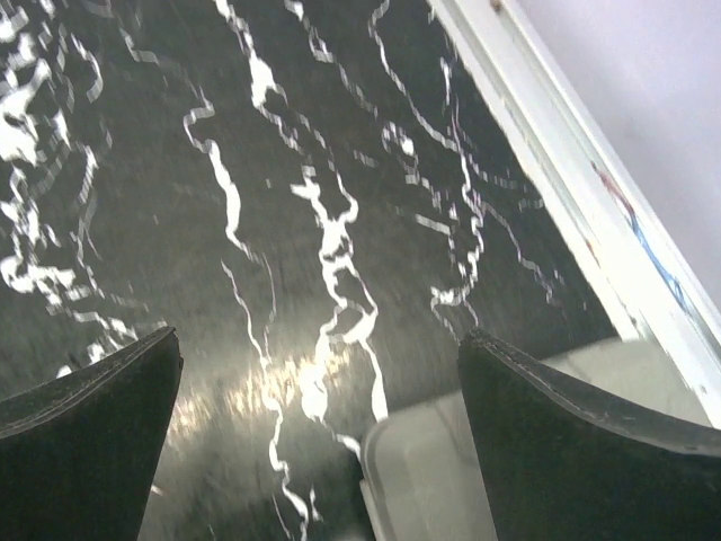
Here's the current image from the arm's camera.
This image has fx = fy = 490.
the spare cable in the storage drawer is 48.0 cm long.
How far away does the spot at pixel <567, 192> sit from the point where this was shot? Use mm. 280 millimeters
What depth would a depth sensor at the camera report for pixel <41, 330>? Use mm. 194 millimeters
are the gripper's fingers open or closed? they're open, with a wide gap between them.
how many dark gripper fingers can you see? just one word two
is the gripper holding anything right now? no, there's nothing between its two dark fingers.
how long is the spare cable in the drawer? the spare cable is 48.0 cm long.
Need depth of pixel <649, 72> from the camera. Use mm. 268 millimeters
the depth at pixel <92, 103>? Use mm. 234 millimeters
